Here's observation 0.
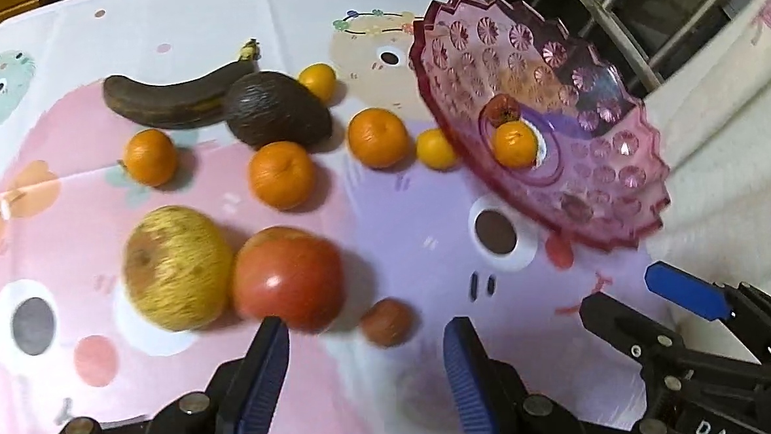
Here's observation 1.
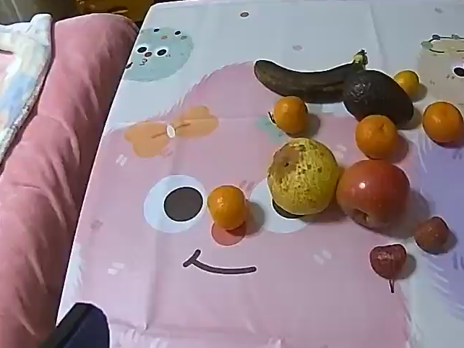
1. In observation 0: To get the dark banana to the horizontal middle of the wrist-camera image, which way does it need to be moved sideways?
right
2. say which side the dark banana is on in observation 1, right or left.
right
